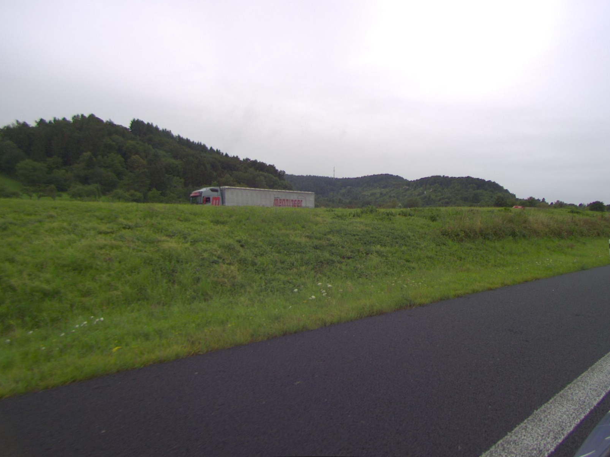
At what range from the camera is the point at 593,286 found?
932cm

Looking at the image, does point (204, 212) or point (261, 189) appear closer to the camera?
point (204, 212)

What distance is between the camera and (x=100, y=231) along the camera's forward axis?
10.6 metres

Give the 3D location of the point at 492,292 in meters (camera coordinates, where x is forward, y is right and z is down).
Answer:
(8.47, 4.26, 1.40)

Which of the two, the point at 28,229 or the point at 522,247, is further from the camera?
the point at 522,247

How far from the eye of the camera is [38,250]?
8.14m

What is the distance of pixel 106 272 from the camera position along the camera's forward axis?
7727mm

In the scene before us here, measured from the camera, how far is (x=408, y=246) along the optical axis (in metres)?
14.3

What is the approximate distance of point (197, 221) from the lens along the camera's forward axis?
13.6 metres

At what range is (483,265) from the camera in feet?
47.6

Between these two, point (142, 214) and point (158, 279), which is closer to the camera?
point (158, 279)

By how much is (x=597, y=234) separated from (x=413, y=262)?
27.3 metres

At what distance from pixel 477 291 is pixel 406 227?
779cm

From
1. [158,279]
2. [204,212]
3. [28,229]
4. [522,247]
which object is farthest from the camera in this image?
[522,247]

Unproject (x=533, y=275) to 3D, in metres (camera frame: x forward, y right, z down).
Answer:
(11.04, 6.79, 1.34)

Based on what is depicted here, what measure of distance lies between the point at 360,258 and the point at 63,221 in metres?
8.87

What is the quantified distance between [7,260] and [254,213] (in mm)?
10230

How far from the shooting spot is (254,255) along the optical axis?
35.0 ft

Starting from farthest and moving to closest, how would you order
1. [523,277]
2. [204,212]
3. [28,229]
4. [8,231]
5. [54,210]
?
[204,212] > [54,210] > [523,277] > [28,229] > [8,231]

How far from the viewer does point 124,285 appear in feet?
24.6

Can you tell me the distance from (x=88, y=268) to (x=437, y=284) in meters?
7.85

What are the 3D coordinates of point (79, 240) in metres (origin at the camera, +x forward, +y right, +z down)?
(9.44, -5.50, 0.28)

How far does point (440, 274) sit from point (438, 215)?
1134 cm
